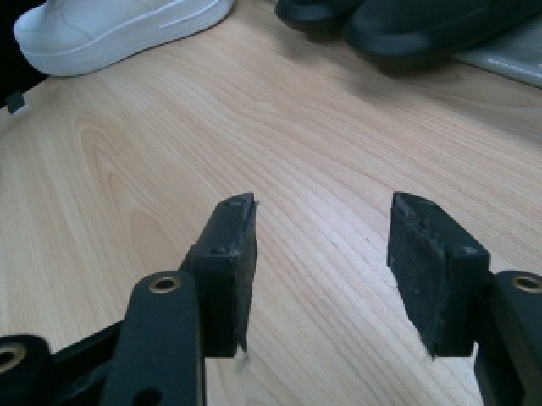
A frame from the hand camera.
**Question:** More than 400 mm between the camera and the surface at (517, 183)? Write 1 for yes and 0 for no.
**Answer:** 0

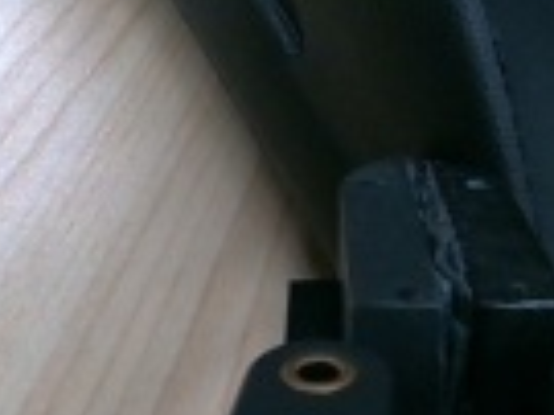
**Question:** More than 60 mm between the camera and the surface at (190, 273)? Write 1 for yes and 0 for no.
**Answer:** 1

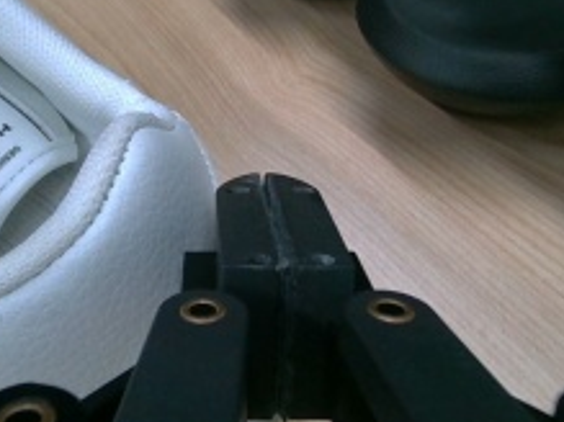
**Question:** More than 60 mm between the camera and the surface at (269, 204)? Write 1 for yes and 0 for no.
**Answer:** 1

